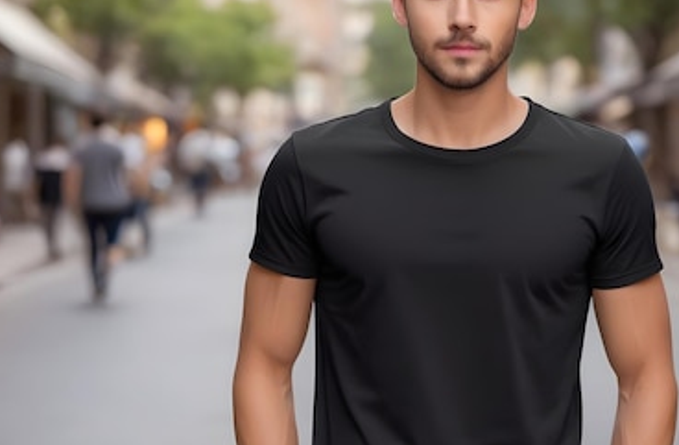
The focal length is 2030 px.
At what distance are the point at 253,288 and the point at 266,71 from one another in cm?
6198

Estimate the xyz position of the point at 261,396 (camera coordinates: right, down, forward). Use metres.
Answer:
(-0.12, 0.26, 3.07)

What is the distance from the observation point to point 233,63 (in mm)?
61401

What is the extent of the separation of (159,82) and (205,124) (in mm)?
9857

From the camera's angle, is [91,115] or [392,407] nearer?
[392,407]

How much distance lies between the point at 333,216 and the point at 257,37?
6566cm

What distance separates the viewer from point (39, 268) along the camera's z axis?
2627 cm

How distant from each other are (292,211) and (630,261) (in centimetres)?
50

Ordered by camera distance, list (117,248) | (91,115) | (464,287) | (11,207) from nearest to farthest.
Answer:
(464,287) → (117,248) → (11,207) → (91,115)

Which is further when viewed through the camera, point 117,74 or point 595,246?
point 117,74

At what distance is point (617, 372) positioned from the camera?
10.0ft

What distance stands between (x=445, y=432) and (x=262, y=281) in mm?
370

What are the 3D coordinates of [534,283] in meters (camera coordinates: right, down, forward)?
(0.28, 0.09, 2.91)

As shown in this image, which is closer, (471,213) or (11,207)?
(471,213)

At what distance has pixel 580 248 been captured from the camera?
9.63ft

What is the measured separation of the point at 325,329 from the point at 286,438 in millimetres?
180

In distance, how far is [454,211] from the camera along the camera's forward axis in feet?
9.57

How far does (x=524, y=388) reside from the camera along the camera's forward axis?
9.61ft

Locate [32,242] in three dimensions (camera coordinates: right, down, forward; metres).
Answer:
(-4.82, 0.32, 31.92)

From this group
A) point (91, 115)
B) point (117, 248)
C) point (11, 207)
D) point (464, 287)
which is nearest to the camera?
point (464, 287)

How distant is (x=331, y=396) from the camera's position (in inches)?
119

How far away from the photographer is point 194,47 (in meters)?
55.1

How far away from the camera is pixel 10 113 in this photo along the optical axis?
39.4m
